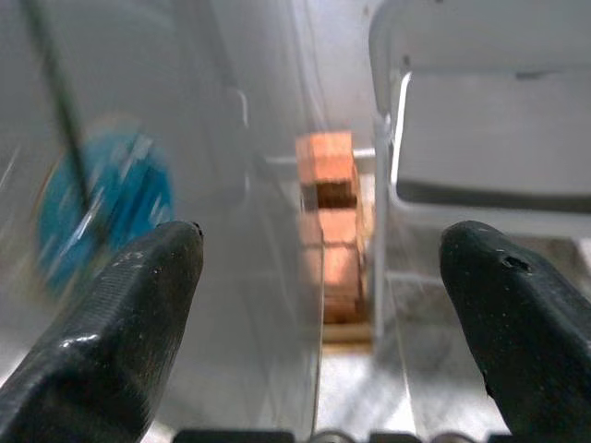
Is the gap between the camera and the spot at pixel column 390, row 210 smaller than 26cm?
no
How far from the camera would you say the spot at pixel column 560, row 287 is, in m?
Somewhere near 0.068m.
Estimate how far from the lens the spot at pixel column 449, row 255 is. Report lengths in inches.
The camera is 3.9in from the spot at pixel column 449, row 255.
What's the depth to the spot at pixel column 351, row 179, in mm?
It's about 872mm away.
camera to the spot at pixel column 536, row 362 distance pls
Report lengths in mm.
It's roughly 65mm from the lens.
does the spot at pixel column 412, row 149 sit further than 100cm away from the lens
no
